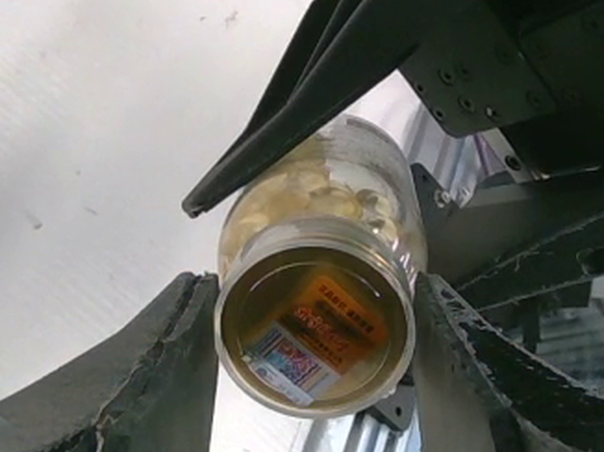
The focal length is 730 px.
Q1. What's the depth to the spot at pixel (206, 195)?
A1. 18 centimetres.

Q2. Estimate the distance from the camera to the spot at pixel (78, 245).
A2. 35 centimetres.

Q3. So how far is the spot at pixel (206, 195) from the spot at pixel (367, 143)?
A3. 4 centimetres.

